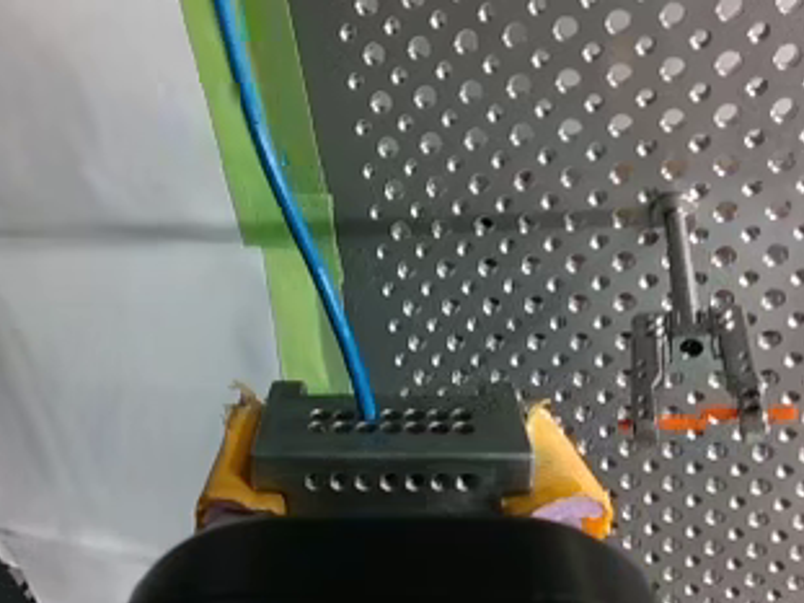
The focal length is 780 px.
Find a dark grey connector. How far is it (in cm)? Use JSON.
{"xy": [391, 433], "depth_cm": 12.5}
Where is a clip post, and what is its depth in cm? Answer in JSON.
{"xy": [681, 262], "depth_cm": 27.7}
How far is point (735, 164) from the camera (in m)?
0.318
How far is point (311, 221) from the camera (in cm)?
37.9
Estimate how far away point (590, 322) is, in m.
0.363
